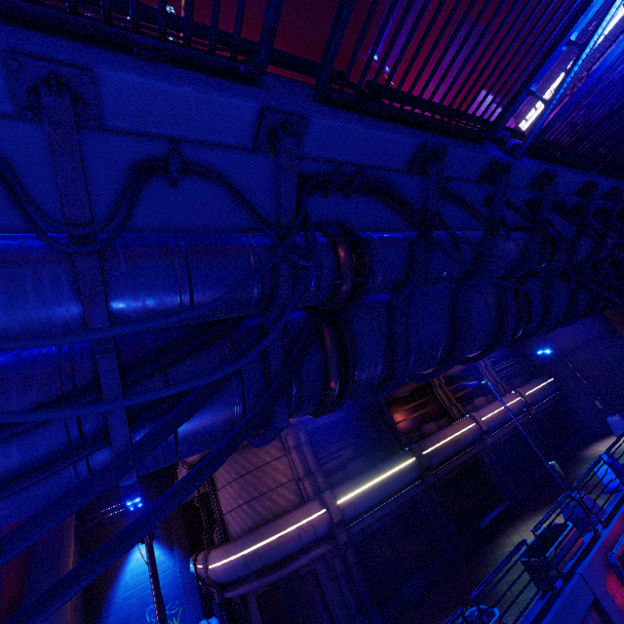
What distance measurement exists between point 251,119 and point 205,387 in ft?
7.54

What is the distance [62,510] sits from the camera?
6.57ft

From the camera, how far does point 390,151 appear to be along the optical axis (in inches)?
134

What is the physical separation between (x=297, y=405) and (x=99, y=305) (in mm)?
2463

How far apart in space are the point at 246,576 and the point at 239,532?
153 centimetres

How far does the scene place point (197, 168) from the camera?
2672 mm

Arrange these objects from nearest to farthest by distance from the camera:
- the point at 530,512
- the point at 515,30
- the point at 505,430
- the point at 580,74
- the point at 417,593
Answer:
the point at 417,593 < the point at 530,512 < the point at 505,430 < the point at 580,74 < the point at 515,30

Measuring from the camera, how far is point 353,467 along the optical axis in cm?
1413

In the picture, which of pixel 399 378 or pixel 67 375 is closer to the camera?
pixel 67 375

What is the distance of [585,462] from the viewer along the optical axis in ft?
56.7

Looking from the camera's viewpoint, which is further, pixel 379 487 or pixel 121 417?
pixel 379 487

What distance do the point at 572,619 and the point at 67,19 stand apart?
13427 mm

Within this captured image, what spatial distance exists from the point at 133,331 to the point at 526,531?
17566mm

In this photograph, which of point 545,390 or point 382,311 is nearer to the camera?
point 382,311

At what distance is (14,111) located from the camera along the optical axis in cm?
191

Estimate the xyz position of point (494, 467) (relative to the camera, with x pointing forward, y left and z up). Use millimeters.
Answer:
(16922, -9915, -8434)

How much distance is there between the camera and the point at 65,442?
102 inches

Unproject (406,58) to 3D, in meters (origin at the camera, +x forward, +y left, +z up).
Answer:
(40.78, -12.30, 33.20)

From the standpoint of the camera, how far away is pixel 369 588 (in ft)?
39.0

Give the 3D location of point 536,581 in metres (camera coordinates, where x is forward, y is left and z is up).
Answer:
(9.10, -6.56, -7.86)

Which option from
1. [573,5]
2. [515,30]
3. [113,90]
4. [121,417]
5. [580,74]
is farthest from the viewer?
[515,30]

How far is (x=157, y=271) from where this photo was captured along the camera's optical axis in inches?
98.9

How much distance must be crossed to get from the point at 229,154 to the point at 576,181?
6706 mm
